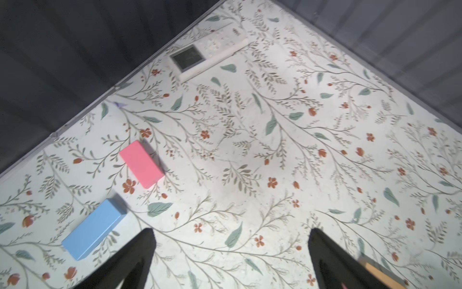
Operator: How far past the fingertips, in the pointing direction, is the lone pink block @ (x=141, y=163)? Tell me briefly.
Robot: Around 12.4 centimetres to go.
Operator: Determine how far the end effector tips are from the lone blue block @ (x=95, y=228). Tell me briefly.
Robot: 19.4 centimetres, roughly.
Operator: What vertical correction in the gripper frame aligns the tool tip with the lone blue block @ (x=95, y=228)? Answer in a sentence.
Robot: It's 8.4 centimetres down.
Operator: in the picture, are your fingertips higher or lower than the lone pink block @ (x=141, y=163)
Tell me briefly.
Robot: The fingertips are lower in the picture.
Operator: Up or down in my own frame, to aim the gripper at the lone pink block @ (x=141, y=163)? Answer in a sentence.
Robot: It's down in the gripper's frame.
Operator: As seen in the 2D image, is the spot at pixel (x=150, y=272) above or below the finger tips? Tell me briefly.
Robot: In the 2D image, the spot at pixel (x=150, y=272) is below the finger tips.
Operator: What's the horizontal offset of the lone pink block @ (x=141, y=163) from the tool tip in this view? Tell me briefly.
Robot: 12.3 centimetres left or so.
